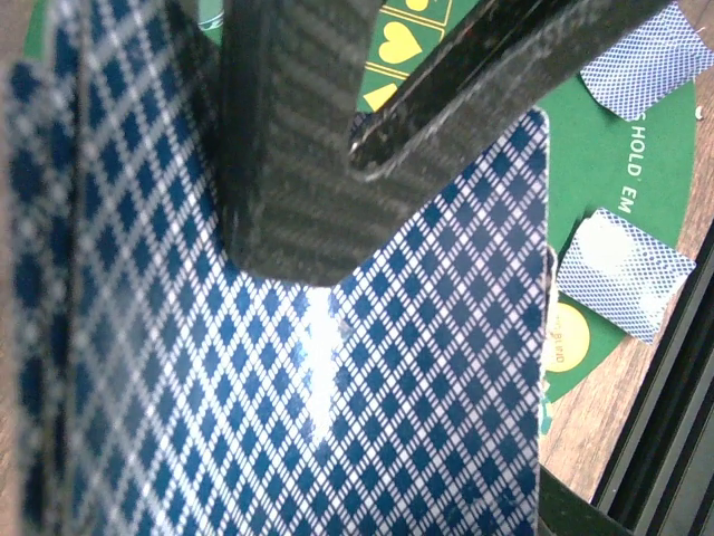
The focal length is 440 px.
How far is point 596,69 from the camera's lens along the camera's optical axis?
1.059 ft

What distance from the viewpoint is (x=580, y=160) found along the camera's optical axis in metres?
0.323

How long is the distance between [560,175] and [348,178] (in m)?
0.312

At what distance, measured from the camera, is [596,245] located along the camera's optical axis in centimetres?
31.0

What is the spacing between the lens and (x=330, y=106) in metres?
0.045

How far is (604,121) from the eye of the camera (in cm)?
32.7

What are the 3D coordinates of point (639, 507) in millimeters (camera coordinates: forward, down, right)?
(313, 170, 201)

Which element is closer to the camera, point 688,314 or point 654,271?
point 654,271

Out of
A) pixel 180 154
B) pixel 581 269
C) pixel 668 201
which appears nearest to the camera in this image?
pixel 180 154

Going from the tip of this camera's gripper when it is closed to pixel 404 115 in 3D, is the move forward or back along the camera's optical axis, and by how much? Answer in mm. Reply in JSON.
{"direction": "back", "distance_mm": 42}

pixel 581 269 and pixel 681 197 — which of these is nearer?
pixel 581 269

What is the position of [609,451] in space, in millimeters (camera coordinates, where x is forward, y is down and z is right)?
(313, 130, 180)

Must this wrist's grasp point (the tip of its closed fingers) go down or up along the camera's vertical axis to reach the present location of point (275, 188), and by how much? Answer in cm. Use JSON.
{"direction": "up", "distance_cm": 4.4}

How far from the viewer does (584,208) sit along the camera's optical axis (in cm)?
32.1

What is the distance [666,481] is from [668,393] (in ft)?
0.207

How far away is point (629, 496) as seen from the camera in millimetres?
316

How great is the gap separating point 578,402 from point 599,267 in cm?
9.8

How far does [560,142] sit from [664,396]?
205mm

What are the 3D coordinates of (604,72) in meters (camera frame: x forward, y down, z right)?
(0.324, -0.150, 0.182)

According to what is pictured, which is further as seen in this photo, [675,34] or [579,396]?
[675,34]

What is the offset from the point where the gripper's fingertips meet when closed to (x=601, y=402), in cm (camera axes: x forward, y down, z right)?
(21.9, 6.0, 17.4)

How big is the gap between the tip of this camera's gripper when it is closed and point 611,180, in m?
0.314

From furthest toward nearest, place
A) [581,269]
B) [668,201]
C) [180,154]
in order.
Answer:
1. [668,201]
2. [581,269]
3. [180,154]

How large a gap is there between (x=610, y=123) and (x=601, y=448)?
0.241 metres

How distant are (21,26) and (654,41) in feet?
1.488

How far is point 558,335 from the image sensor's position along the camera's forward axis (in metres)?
0.307

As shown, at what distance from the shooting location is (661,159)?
331mm
